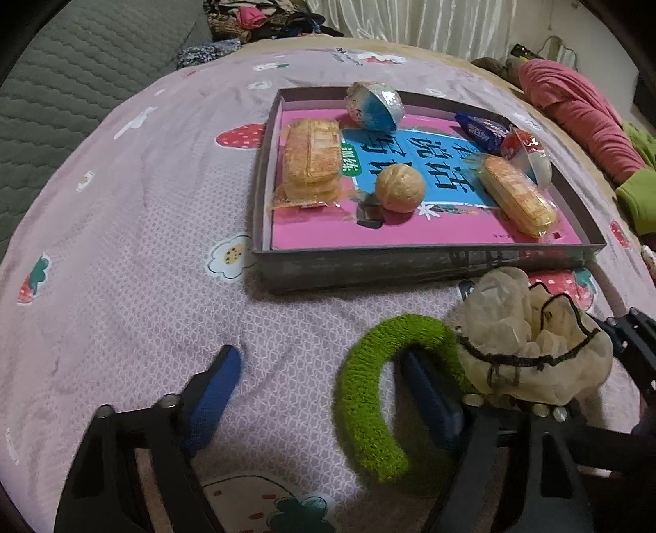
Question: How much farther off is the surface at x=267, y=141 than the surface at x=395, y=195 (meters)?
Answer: 0.026

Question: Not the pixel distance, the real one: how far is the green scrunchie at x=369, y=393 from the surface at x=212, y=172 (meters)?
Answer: 0.195

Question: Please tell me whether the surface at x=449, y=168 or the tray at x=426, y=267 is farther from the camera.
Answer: surface at x=449, y=168

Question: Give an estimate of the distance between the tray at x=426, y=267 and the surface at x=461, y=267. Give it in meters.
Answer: 0.025

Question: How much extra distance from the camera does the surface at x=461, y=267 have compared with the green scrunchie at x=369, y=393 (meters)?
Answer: 0.034

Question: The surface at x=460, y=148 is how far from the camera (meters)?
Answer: 0.213

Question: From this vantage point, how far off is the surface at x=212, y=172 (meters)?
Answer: 0.181

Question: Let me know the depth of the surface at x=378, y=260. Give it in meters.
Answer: 0.116

